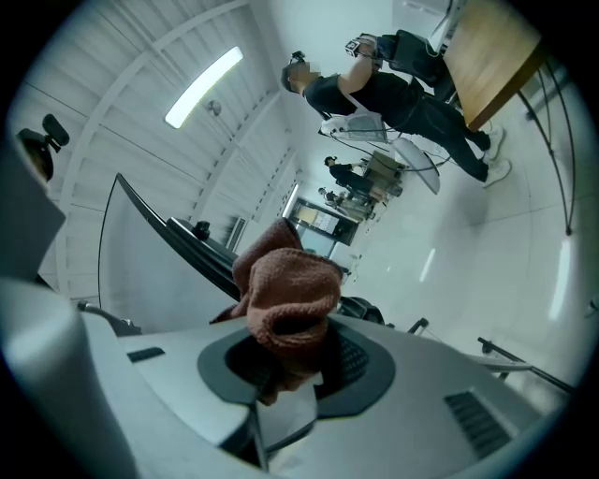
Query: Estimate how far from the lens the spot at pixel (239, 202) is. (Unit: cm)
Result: About 271.0 centimetres
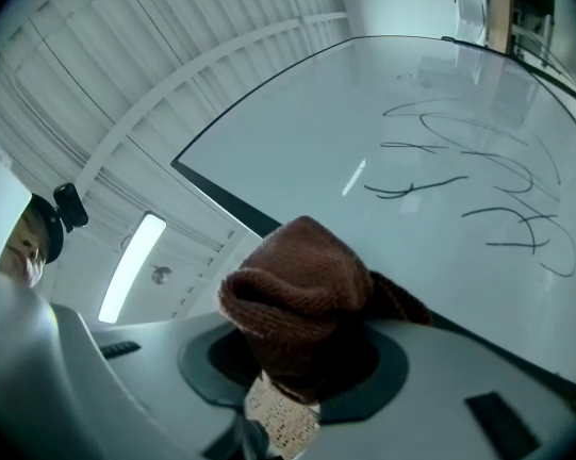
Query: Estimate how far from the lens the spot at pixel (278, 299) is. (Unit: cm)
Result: About 7.3 centimetres
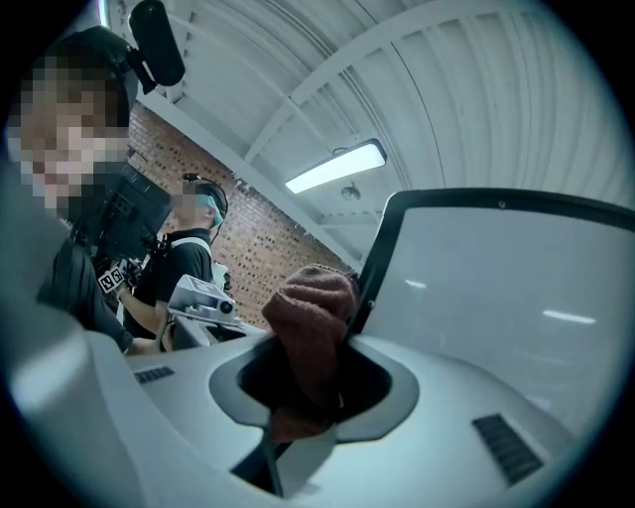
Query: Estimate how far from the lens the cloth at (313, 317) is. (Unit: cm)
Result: About 7.5 centimetres
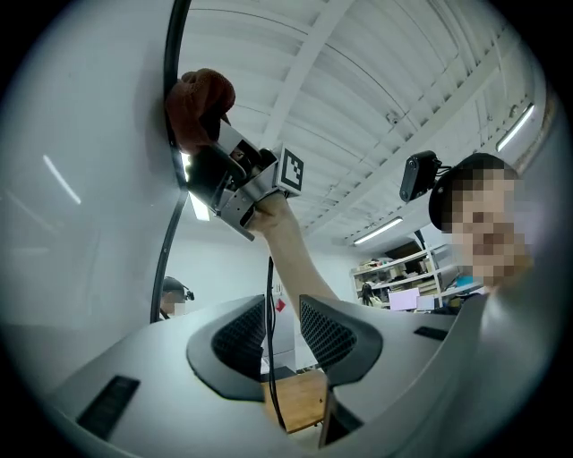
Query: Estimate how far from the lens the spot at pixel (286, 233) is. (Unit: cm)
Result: About 21.6 centimetres
